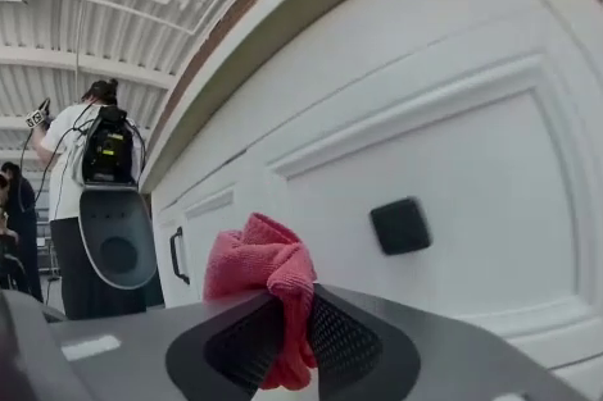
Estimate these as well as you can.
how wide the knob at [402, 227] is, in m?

approximately 0.030 metres

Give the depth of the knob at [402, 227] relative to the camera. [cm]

approximately 9.8 centimetres

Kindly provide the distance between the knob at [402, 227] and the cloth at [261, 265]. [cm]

approximately 7.8 centimetres

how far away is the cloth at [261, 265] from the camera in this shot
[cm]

approximately 9.5 centimetres

